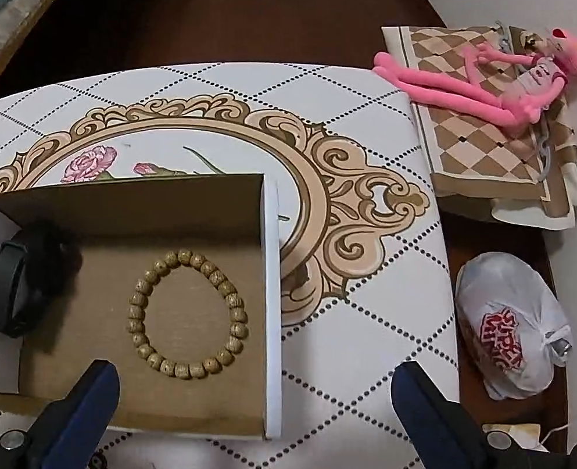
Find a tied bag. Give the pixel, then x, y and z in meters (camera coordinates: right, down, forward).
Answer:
(510,327), at (0.370, 0.142, 0.495)

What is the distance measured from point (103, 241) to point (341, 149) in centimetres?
18.5

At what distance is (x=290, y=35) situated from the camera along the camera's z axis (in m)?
1.027

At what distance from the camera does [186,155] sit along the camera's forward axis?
0.845 ft

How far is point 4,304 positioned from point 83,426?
0.135 metres

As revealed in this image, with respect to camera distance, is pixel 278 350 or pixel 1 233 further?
pixel 1 233

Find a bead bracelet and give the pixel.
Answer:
(189, 314)

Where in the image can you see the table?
(362, 464)

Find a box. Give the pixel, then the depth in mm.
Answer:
(272, 301), 144 mm

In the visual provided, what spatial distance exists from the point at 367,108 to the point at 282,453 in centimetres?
26.7

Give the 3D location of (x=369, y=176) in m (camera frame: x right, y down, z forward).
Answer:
(0.060, -0.043, 0.259)

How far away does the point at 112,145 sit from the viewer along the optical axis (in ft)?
0.850

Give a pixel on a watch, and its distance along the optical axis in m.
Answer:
(22, 286), 0.165 m

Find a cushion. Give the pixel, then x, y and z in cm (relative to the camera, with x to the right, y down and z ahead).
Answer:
(484,150), at (36.0, -15.9, 57.6)

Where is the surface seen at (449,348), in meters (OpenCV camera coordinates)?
(0.108, 0.072, 0.211)

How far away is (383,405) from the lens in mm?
194

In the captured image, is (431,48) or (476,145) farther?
(431,48)

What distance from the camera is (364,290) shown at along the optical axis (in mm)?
223

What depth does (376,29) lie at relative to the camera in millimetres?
1085

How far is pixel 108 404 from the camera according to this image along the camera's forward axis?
9.0cm

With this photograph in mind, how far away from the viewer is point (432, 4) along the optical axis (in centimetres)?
105.9

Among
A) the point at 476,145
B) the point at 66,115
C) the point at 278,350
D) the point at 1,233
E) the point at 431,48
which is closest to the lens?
the point at 278,350

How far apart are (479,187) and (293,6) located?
973 millimetres
